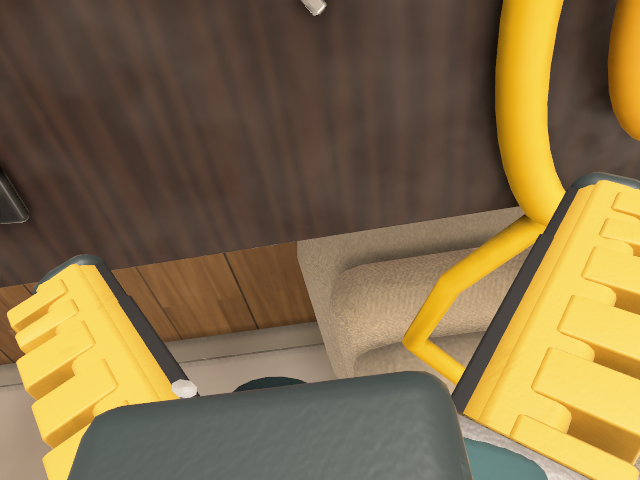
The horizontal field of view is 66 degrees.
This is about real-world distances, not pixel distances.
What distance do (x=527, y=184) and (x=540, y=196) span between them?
0.041 ft

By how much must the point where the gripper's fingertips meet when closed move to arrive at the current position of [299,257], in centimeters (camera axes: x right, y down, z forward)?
(-4.9, 3.4, 96.2)

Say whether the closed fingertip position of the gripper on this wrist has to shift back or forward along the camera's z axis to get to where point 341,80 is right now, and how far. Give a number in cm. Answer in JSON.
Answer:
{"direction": "forward", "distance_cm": 12.8}

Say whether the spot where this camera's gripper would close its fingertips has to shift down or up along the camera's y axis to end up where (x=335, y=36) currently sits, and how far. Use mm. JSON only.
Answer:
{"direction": "up", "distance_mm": 105}

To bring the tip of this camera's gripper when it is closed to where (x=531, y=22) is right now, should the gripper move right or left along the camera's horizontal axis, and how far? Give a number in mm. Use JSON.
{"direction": "right", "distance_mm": 89}

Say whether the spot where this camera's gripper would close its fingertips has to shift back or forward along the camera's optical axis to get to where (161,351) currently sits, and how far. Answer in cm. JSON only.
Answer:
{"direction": "back", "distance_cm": 3.1}

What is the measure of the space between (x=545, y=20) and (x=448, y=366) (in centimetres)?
28.3

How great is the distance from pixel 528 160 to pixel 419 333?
16.6cm

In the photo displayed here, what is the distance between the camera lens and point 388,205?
316 millimetres

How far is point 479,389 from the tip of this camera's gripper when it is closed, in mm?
58

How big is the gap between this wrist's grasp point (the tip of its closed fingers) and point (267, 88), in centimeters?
15.9

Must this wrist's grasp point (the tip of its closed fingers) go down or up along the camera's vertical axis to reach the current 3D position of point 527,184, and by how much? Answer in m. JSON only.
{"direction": "up", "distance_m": 0.036}

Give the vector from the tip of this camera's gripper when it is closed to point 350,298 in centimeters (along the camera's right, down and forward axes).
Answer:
(4.9, 9.6, 72.4)

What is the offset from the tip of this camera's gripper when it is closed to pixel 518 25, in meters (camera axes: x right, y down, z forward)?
(0.085, -0.101, 0.090)

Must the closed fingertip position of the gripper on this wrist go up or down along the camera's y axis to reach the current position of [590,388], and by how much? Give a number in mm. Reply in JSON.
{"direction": "down", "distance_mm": 18}

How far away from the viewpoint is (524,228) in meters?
0.307

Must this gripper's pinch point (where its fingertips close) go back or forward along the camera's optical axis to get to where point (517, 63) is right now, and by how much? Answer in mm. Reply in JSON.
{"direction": "forward", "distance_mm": 101}

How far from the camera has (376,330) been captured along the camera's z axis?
33.55 inches

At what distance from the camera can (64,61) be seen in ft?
0.815

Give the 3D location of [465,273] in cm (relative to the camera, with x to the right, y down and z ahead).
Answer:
(9.8, 2.3, 33.3)
